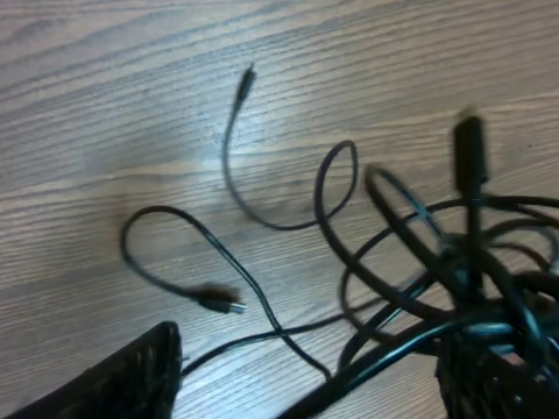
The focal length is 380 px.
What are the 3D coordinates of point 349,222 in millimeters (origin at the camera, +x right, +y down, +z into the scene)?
(71, 13, 375)

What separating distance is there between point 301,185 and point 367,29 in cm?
16.2

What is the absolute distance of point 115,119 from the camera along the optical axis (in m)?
0.315

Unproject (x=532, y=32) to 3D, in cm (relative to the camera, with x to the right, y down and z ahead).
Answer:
(28.4, -20.0, 39.7)

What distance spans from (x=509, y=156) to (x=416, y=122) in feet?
0.430

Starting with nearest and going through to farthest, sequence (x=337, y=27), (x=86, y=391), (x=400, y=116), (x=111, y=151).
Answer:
(x=86, y=391) < (x=111, y=151) < (x=337, y=27) < (x=400, y=116)

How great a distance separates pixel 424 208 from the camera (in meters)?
0.393

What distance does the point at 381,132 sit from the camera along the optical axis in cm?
37.0

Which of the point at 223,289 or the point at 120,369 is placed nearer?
the point at 120,369

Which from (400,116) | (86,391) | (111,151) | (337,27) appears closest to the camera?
(86,391)

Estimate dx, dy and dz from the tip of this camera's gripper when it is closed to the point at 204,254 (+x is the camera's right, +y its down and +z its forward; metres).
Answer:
(-0.074, 0.006, 0.250)

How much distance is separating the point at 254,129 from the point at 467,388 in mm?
293

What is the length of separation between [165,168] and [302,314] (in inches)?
7.41

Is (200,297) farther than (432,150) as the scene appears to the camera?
No

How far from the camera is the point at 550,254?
44.5cm

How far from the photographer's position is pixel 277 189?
0.353 meters

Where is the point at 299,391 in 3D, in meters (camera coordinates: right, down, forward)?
(0.021, 0.187, 0.385)

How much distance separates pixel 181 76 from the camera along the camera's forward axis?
32.1cm

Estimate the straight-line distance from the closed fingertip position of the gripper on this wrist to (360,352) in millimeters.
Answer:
333

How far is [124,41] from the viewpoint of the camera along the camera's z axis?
1.013 ft

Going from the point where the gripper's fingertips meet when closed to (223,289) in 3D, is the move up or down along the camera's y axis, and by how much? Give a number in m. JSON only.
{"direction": "down", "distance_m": 0.039}

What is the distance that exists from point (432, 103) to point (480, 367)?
360mm

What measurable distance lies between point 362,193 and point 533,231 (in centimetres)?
23.9

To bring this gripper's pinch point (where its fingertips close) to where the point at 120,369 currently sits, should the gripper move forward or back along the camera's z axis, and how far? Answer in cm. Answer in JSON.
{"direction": "back", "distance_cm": 2.4}

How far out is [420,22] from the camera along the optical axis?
0.365 metres

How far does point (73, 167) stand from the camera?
312mm
